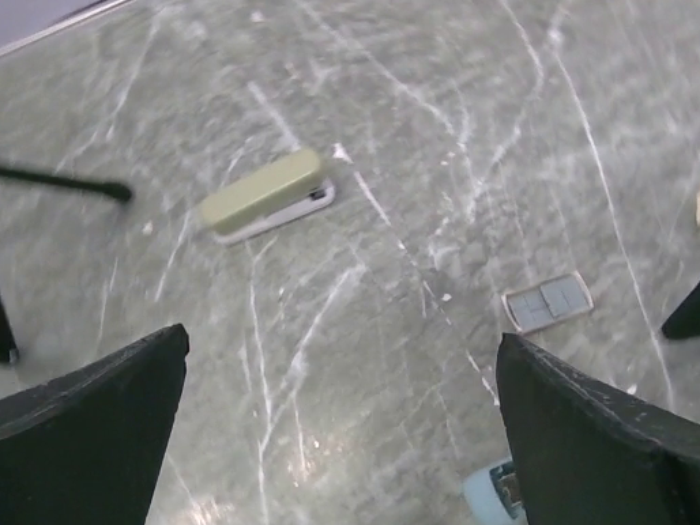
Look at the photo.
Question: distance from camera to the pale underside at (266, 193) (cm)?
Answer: 40.8cm.

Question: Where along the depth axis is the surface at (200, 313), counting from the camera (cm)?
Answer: 42.0cm.

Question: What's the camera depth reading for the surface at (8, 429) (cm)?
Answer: 7.9cm.

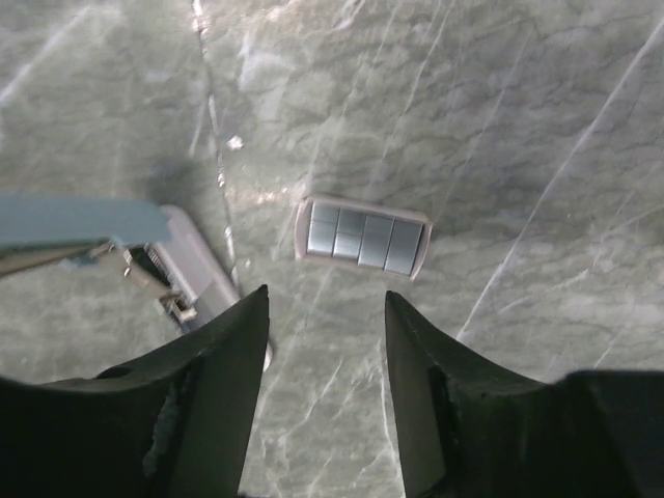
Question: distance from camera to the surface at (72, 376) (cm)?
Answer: 26.1cm.

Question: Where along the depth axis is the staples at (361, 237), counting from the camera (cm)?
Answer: 19.2cm.

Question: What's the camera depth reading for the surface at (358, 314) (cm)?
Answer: 22.0cm.

